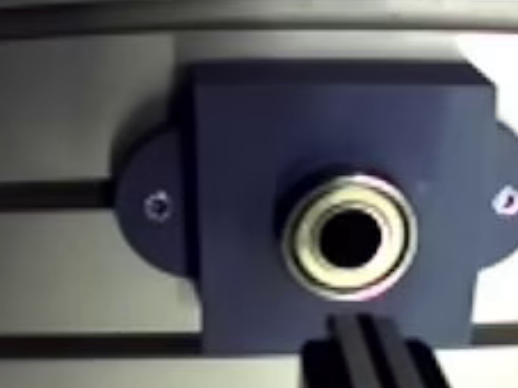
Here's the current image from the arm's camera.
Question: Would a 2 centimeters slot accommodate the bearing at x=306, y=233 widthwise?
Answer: no

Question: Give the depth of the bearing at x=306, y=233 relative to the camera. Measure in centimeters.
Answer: The camera is separated from the bearing at x=306, y=233 by 21.5 centimeters.

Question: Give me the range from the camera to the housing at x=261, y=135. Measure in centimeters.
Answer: The housing at x=261, y=135 has a depth from the camera of 21.0 centimeters.

